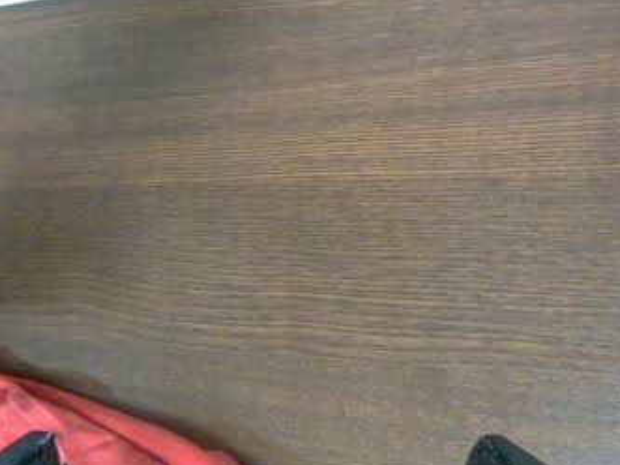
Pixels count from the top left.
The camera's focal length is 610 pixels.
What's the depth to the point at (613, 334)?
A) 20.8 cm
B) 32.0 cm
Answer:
B
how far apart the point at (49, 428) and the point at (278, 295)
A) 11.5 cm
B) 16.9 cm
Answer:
B
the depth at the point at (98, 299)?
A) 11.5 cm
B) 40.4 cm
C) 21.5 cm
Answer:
B
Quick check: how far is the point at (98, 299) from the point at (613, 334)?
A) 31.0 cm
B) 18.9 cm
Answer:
A
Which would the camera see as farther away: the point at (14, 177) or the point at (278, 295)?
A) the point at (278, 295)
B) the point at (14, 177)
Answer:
B
